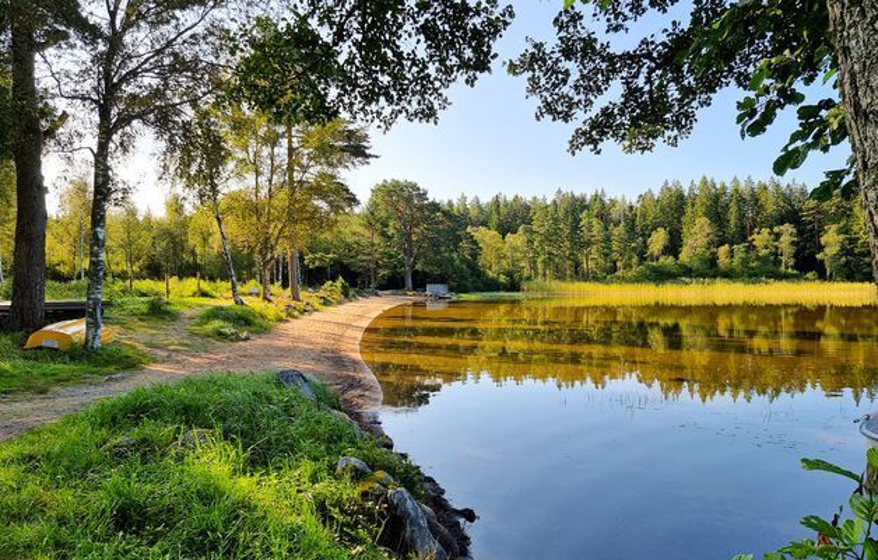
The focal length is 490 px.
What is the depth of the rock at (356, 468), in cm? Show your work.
Edges: (336, 463), (371, 473)
Actual size ≈ 33.9 cm
Size in the image = √((371 - 336)² + (473 - 463)²) = 36 px
Depth = focal length · actual size / size in the image = 490 · 33.9 / 36 = 461.4 cm
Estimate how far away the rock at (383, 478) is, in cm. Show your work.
Edges: (372, 472), (395, 485)
Actual size ≈ 24.2 cm
Size in the image = √((395 - 372)² + (485 - 472)²) = 26 px
Depth = focal length · actual size / size in the image = 490 · 24.2 / 26 = 456.1 cm
